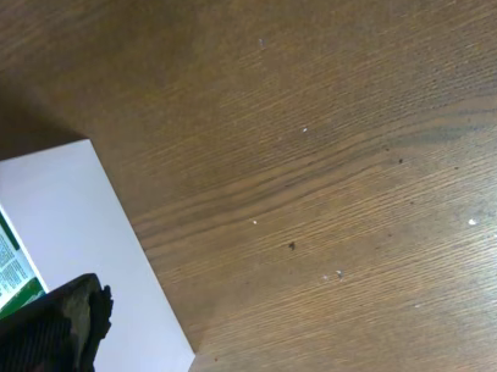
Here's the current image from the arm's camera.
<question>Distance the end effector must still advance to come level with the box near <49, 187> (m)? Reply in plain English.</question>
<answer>0.13 meters along the approach axis.</answer>
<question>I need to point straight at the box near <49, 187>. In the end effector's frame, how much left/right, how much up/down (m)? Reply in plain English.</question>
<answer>Go 0.15 meters to the left and 0.05 meters down.</answer>
